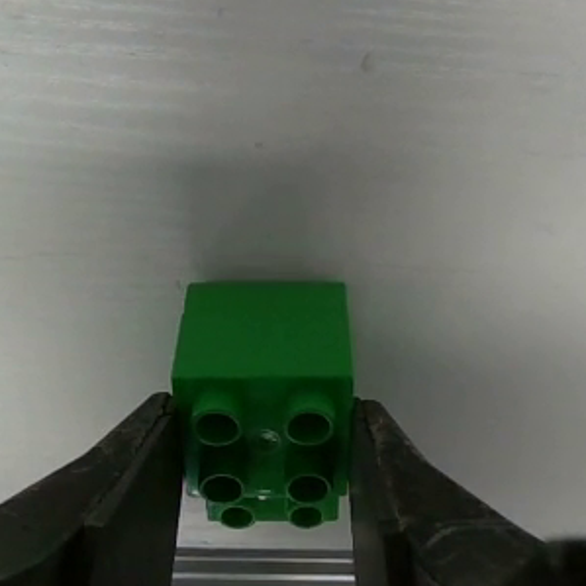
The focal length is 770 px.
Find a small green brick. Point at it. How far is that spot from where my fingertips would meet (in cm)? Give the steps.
Where the fingertips would meet: at (267, 415), depth ~ 14.9 cm
Small green brick: at (263, 355), depth ~ 13.5 cm
Ahead = object depth - fingertip depth = 13.5 - 14.9 = -1.4 cm
Right of the fingertips ~ 0.0 cm
Down from the fingertips ~ -1.2 cm
Total distance = sqrt(ahead**2 + right**2 + down**2) = sqrt((-1.4)**2 + 0.0**2 + (-1.2)**2) = 1.8 cm
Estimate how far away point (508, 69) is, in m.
0.134
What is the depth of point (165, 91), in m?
0.135
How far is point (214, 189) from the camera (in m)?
0.147
